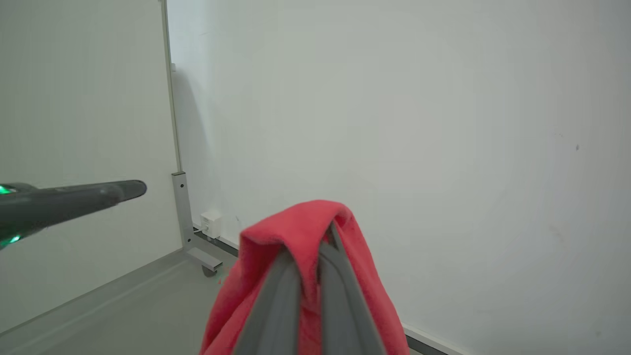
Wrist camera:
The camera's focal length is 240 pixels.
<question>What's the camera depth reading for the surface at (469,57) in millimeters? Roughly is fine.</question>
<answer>435 mm.</answer>
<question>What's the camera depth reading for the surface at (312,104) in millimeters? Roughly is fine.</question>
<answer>643 mm.</answer>
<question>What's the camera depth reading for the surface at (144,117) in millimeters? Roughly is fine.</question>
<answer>725 mm.</answer>
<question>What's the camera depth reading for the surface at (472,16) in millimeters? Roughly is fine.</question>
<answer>414 mm.</answer>
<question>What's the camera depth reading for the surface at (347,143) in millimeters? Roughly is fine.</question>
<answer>621 mm.</answer>
